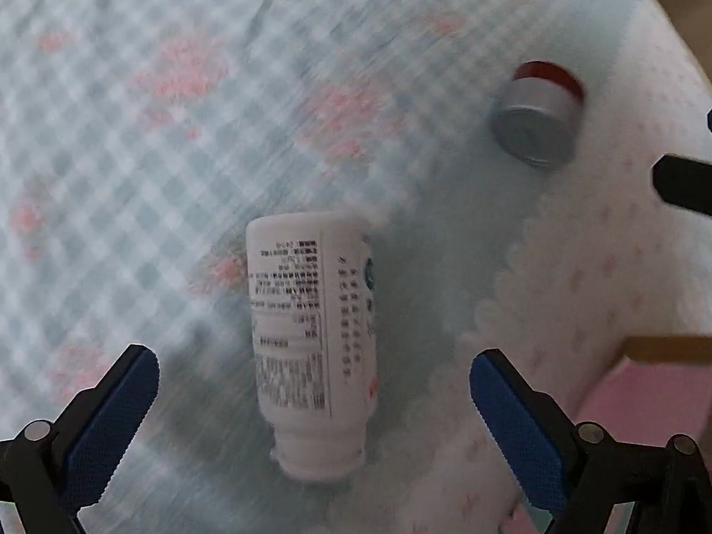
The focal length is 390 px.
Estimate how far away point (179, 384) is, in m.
0.159
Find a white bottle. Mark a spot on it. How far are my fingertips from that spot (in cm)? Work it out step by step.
Where the fingertips would meet: at (310, 349), depth ~ 13.1 cm
White bottle: at (307, 262), depth ~ 14.1 cm
Ahead = object depth - fingertip depth = 14.1 - 13.1 = 1.0 cm
Right of the fingertips ~ -0.1 cm
Down from the fingertips ~ -3.0 cm
Total distance = sqrt(ahead**2 + right**2 + down**2) = sqrt(1.0**2 + (-0.1)**2 + (-3.0)**2) = 3.2 cm
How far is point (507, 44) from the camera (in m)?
0.227
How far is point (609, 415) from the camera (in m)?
0.177
